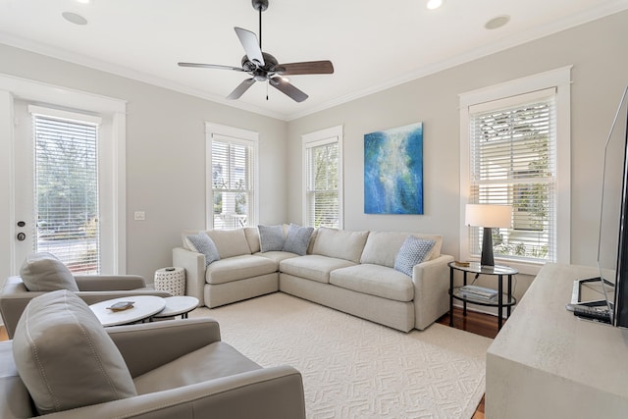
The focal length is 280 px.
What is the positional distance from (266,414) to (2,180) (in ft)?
12.0

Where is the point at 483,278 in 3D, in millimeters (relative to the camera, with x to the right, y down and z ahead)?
(1881, 763, 3158)

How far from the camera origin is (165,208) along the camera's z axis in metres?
3.98

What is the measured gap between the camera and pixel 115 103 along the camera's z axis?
3543mm

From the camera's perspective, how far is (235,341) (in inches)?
101

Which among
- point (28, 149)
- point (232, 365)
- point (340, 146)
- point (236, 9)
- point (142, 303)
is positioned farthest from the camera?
point (340, 146)

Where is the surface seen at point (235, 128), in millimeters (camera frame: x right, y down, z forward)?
(-1314, -1355, 4727)

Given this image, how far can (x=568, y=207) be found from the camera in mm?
2654

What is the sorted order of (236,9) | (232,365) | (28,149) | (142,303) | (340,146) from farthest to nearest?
(340,146)
(28,149)
(236,9)
(142,303)
(232,365)

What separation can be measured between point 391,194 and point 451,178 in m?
0.81

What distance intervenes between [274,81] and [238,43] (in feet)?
2.59

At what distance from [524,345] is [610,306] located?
48 cm

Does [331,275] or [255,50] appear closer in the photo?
[255,50]

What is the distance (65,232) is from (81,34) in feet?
7.04

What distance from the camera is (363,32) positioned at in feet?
9.29

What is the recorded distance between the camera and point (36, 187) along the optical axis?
3.14 meters

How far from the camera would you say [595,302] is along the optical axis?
4.20 feet

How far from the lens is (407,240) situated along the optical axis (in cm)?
321

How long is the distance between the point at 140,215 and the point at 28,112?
155 cm

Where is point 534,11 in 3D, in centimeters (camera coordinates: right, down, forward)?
(195, -176, 252)

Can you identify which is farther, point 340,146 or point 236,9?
point 340,146

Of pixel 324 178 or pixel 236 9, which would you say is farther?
pixel 324 178

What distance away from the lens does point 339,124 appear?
15.1 feet
